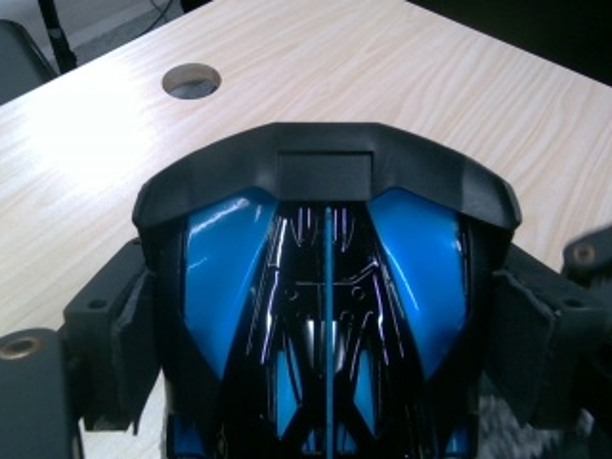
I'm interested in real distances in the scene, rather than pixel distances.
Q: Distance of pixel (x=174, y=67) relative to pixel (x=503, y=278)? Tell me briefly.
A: Around 0.347 metres.
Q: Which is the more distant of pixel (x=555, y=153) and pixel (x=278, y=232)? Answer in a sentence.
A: Pixel (x=555, y=153) is the farther one.
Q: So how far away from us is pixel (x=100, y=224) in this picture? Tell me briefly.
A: About 0.255 metres.
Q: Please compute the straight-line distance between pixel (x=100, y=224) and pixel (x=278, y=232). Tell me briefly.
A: Looks like 0.222 metres.
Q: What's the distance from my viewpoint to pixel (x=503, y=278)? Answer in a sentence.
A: The depth is 0.075 metres.
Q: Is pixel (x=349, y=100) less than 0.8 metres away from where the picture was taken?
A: yep
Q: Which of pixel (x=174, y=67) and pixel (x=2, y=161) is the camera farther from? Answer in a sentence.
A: Pixel (x=174, y=67), it's more distant.
